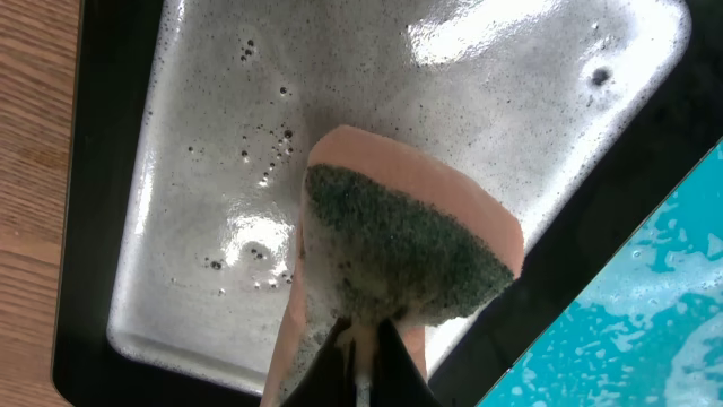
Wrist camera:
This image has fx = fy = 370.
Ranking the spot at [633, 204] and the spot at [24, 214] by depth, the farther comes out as the spot at [24, 214].
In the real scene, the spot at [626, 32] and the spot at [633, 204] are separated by 6.1 cm, point to point.
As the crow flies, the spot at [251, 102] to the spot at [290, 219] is 5.4 cm.
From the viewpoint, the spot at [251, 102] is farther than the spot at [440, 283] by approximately 5.3 cm.
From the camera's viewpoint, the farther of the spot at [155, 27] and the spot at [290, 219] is the spot at [290, 219].
